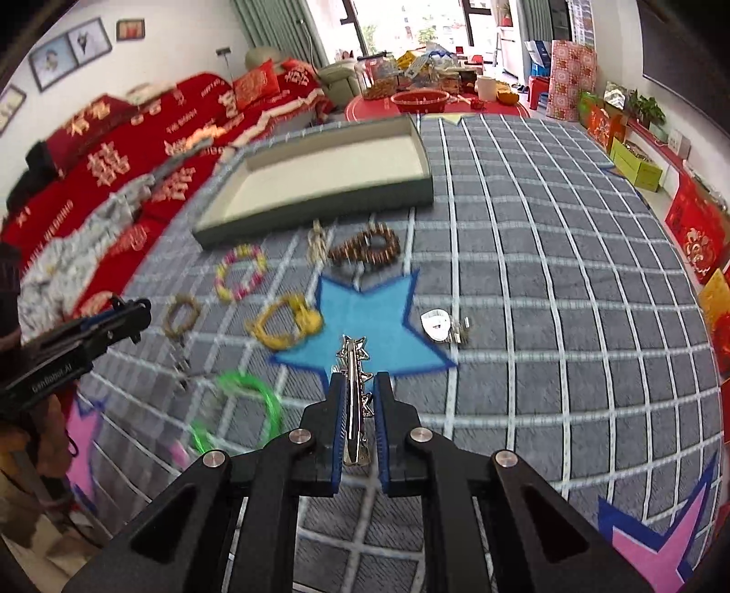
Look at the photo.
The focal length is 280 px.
[request] Has the point at x=449, y=420 got more than 3 in of space between it and the camera? Yes or no?
[reply] yes
[request] Tell me: the point at x=393, y=506 or the point at x=406, y=183, which is nearer the camera? Tell me briefly.
[reply] Going with the point at x=393, y=506.
[request] Work out how far the point at x=452, y=263 is from the camera's viewpoint. Tell me briefly.
[reply] Around 8.5 in.
[request] I want the one farther from the camera, the point at x=532, y=168 or the point at x=209, y=133. Answer in a sentence.
[reply] The point at x=209, y=133 is further away.
[request] Find the depth of the point at x=279, y=303. Answer in a sentence.
[reply] That's 9.2 in.
